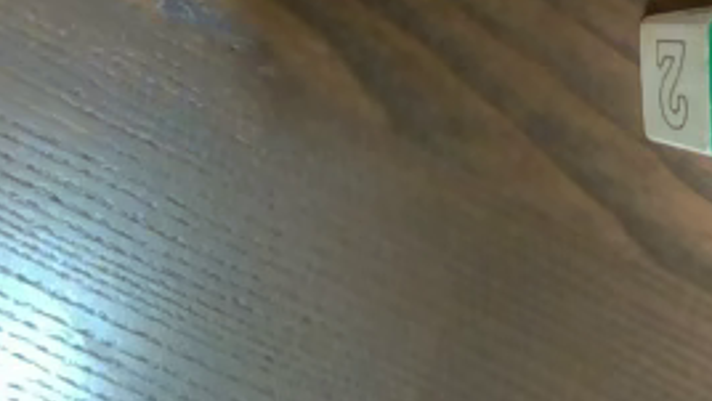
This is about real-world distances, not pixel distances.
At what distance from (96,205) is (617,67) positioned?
13.0 centimetres

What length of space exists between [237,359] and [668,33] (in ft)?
0.42

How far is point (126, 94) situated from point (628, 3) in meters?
0.12

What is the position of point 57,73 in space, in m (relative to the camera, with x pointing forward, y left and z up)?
(0.194, 0.069, 0.029)

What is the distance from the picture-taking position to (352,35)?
0.20 m

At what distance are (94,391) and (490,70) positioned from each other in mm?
125

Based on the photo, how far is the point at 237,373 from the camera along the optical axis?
0.708 ft

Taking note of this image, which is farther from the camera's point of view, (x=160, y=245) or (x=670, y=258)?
(x=670, y=258)

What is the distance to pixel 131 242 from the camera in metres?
0.20

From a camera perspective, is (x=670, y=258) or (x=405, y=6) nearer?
(x=405, y=6)

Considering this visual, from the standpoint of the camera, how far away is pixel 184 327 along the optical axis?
0.692 feet

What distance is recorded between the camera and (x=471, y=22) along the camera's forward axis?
0.21m

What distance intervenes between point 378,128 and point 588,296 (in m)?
0.07

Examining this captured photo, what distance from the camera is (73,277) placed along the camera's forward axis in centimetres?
20.4

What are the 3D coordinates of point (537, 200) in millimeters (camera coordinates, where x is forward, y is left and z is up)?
(219, -44, 0)

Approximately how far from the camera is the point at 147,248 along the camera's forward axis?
0.674 ft

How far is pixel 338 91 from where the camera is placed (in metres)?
0.20

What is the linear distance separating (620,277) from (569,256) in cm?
1.5

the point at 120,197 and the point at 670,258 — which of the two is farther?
the point at 670,258

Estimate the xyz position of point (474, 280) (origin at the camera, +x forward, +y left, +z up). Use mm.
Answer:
(221, -29, -20)

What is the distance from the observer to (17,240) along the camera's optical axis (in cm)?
20.0
